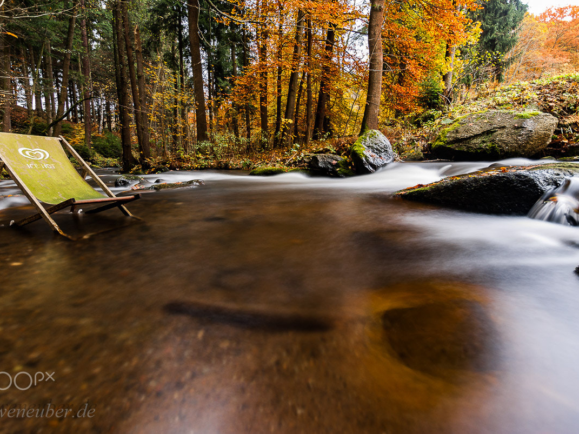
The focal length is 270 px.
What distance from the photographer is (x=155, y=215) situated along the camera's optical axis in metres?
4.46

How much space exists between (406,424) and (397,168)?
7850 mm

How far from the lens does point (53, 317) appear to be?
1625mm

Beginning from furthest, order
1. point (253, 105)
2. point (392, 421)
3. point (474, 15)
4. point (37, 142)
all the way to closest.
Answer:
point (474, 15), point (253, 105), point (37, 142), point (392, 421)

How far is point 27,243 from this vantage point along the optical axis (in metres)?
2.89

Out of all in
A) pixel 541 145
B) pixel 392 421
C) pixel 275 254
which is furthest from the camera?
pixel 541 145

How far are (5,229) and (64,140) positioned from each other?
154cm

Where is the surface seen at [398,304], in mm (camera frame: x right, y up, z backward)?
(755, -609, -1952)

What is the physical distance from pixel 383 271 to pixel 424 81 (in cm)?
1361

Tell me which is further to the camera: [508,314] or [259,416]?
[508,314]

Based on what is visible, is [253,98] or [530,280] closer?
[530,280]

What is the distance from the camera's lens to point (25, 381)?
1.19 meters

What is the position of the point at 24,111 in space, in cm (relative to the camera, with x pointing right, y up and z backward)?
(-2240, 894, -2211)

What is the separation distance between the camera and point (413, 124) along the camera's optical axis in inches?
518

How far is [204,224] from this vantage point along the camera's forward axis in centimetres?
403

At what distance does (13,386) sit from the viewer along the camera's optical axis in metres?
1.15

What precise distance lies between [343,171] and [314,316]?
7.11 metres

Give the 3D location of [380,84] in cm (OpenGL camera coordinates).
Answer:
(295, 432, -905)

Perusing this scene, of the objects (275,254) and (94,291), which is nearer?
(94,291)

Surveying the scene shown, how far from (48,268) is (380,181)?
6905mm

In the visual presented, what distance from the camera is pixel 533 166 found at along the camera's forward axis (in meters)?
4.38

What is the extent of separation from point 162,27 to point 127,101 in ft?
27.5

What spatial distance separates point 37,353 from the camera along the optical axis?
1.33 metres
